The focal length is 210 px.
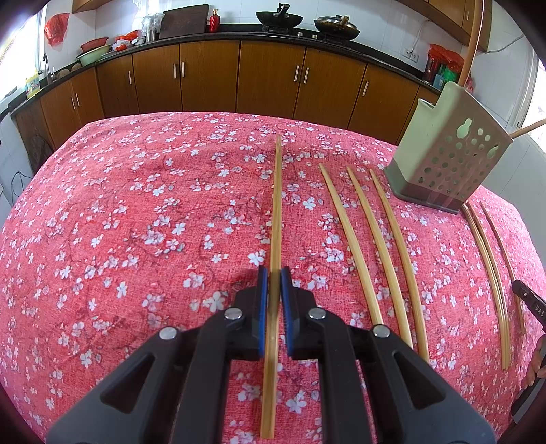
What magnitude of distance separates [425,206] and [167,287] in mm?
271

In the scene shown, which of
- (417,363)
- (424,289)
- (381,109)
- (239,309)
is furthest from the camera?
(381,109)

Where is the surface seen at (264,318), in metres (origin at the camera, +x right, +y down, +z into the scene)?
(-0.003, 0.038, 0.077)

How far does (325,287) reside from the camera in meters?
0.128

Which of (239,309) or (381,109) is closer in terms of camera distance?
(239,309)

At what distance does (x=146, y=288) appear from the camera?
110 millimetres

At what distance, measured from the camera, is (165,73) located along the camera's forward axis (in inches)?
38.17

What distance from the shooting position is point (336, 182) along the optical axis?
0.650 feet

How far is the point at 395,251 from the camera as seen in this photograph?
154mm

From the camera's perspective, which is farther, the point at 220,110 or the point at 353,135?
the point at 220,110

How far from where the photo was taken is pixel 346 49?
2.815ft

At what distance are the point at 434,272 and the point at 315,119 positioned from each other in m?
1.326

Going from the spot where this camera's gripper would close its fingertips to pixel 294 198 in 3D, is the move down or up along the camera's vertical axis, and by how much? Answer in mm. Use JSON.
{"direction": "up", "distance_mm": 56}

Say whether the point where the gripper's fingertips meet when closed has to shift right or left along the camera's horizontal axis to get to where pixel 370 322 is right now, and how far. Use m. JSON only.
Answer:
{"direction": "right", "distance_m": 0.064}

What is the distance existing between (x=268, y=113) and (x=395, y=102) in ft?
2.859

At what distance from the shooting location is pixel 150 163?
0.597 ft

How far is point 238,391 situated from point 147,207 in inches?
5.79

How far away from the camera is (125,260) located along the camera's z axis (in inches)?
4.67

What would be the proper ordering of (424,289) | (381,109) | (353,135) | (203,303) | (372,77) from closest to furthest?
1. (203,303)
2. (424,289)
3. (353,135)
4. (372,77)
5. (381,109)

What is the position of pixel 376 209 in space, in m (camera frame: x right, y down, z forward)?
(0.100, -0.013, 0.182)

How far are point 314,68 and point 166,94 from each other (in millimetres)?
966

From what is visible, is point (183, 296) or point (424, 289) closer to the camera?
point (183, 296)

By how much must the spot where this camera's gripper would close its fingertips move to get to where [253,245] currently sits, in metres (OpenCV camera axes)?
(-0.012, -0.020, 0.011)

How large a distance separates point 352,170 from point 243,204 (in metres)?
0.132

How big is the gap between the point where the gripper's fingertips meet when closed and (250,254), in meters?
0.021

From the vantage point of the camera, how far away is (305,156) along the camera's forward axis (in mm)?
218

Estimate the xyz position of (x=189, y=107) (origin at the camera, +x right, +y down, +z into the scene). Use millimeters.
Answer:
(-557, -778, 1185)
